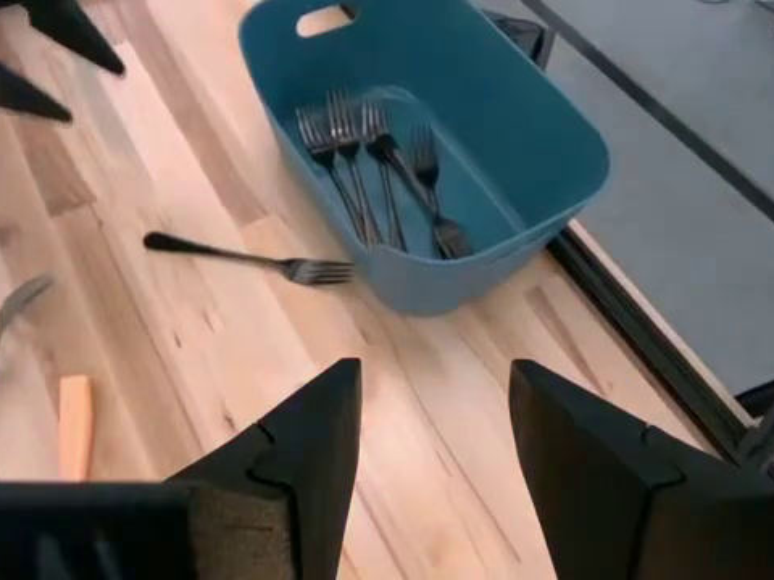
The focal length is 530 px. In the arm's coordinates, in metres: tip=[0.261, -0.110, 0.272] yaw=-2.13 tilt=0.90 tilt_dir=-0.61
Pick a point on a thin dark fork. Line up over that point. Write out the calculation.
Thin dark fork: at (310, 273)
Going straight down, the gripper lands at: (379, 535)
Offset right in the picture ≈ -0.059 m
Offset up in the picture ≈ 0.192 m
Picture right, in the arm's axes = (cos(yaw), sin(yaw)) = (cos(-2.13), sin(-2.13)) = (-0.531, -0.848)
Picture up, in the arm's axes = (-sin(yaw), cos(yaw)) = (0.848, -0.531)
Move = offset right × picture right + offset up × picture up = -0.059 × (-0.531, -0.848) + 0.192 × (0.848, -0.531) = (0.194, -0.052) m
New position = tip + move = (0.261, -0.110) + (0.194, -0.052) = (0.455, -0.162) m
Length of the move = √(0.194² + (-0.052)²) = 0.201 m
Lined up before moving (within 0.02 m)? 0.201 ≥ 0.02, so no
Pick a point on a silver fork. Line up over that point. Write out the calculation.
Silver fork: at (339, 111)
Going straight down, the gripper lands at: (379, 535)
Offset right in the picture ≈ -0.044 m
Offset up in the picture ≈ 0.359 m
Picture right, in the arm's axes = (cos(yaw), sin(yaw)) = (cos(-2.13), sin(-2.13)) = (-0.531, -0.848)
Picture up, in the arm's axes = (-sin(yaw), cos(yaw)) = (0.848, -0.531)
Move = offset right × picture right + offset up × picture up = -0.044 × (-0.531, -0.848) + 0.359 × (0.848, -0.531) = (0.328, -0.153) m
New position = tip + move = (0.261, -0.110) + (0.328, -0.153) = (0.589, -0.263) m
Length of the move = √(0.328² + (-0.153)²) = 0.362 m
Lined up before moving (within 0.02 m)? 0.362 ≥ 0.02, so no
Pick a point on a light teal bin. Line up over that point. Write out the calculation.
Light teal bin: at (421, 55)
Going straight down, the gripper lands at: (379, 535)
Offset right in the picture ≈ 0.031 m
Offset up in the picture ≈ 0.396 m
Picture right, in the arm's axes = (cos(yaw), sin(yaw)) = (cos(-2.13), sin(-2.13)) = (-0.531, -0.848)
Picture up, in the arm's axes = (-sin(yaw), cos(yaw)) = (0.848, -0.531)
Move = offset right × picture right + offset up × picture up = 0.031 × (-0.531, -0.848) + 0.396 × (0.848, -0.531) = (0.319, -0.237) m
New position = tip + move = (0.261, -0.110) + (0.319, -0.237) = (0.580, -0.347) m
Length of the move = √(0.319² + (-0.237)²) = 0.397 m
Lined up before moving (within 0.02 m)? 0.397 ≥ 0.02, so no
